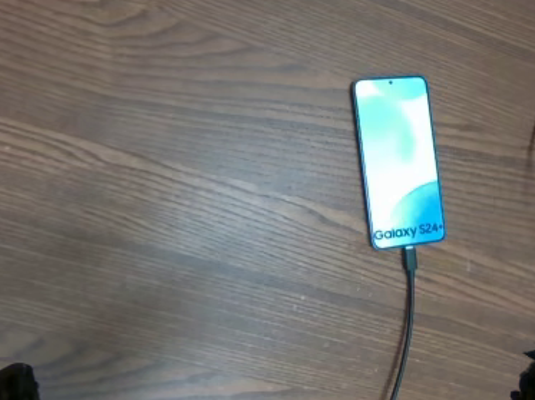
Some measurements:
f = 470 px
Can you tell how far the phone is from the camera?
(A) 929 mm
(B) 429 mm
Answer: B
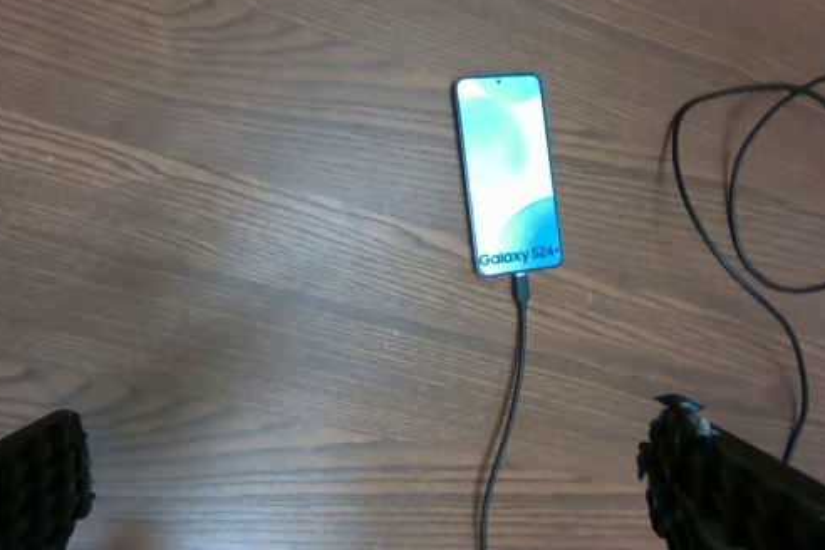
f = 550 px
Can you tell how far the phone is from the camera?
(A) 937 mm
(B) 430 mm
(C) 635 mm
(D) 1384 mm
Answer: B
